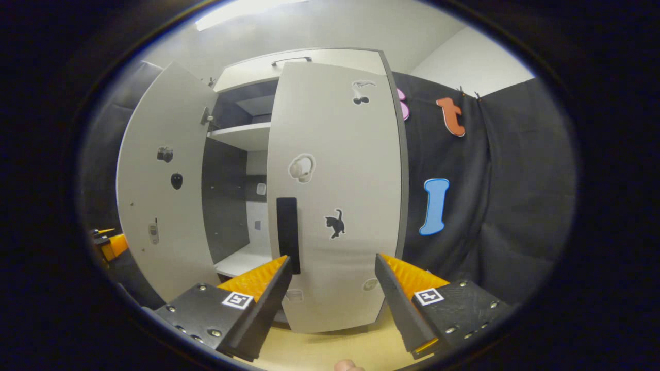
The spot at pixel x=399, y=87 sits 61.8 cm from the camera.
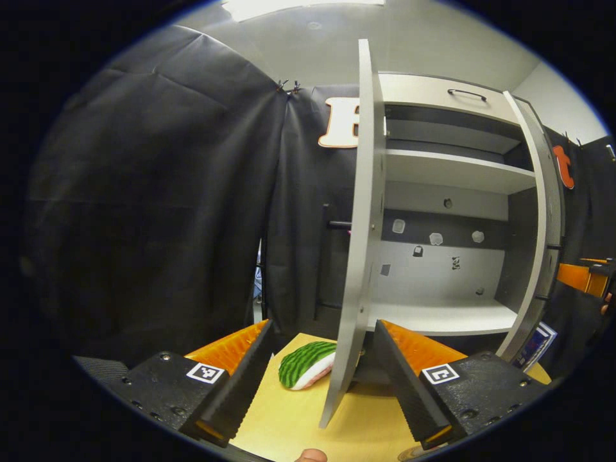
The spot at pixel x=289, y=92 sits 85.1 cm from the camera.
